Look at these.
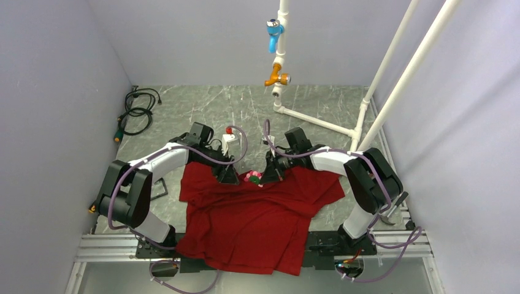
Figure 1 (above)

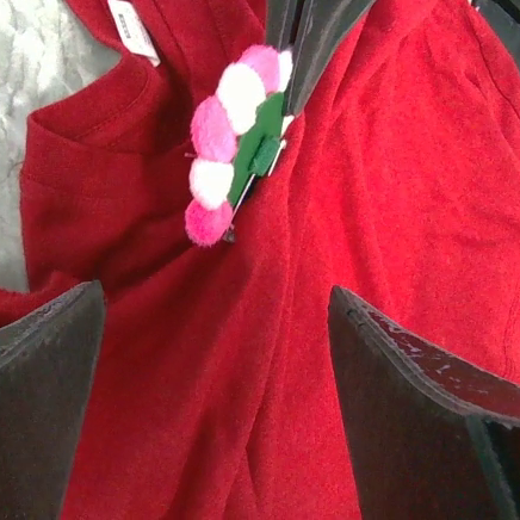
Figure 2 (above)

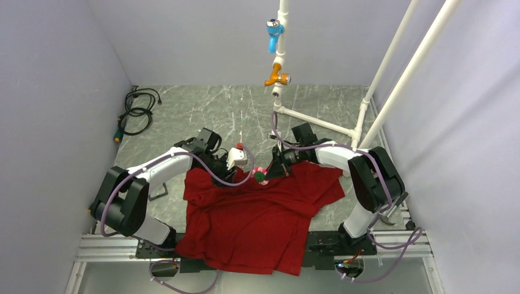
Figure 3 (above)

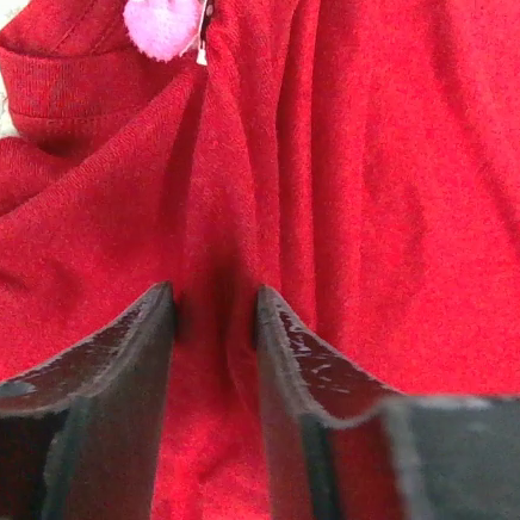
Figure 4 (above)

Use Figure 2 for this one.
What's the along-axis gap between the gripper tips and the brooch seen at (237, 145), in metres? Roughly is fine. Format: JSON {"value_m": 0.04}
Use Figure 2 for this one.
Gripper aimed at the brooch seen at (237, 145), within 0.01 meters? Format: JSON {"value": false}
